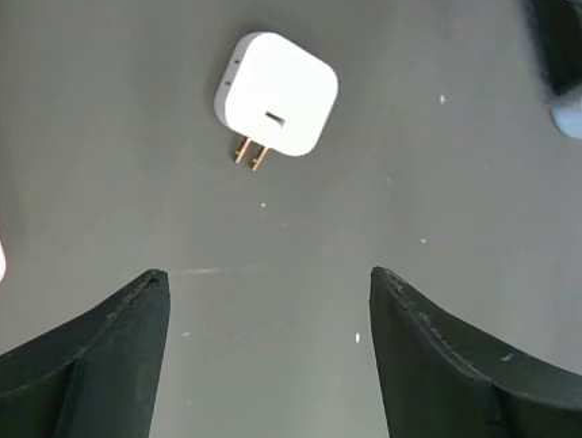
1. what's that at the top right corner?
A blurry dark object with a pale blue rounded part below it, mostly cut off by the frame.
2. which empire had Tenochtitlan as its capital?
The Aztec Empire
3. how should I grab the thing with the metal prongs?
Grip it by the opposite sides of its body and keep the fingers off the prongs.
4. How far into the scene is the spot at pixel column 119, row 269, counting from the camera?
292 millimetres
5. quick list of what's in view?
White plug, gripper fingers, partial objects at edges
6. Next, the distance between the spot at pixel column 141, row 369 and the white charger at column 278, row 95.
206 millimetres
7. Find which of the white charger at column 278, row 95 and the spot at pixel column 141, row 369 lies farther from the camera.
The white charger at column 278, row 95
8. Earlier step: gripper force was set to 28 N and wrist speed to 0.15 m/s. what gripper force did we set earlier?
The gripper force was set to 28 N.
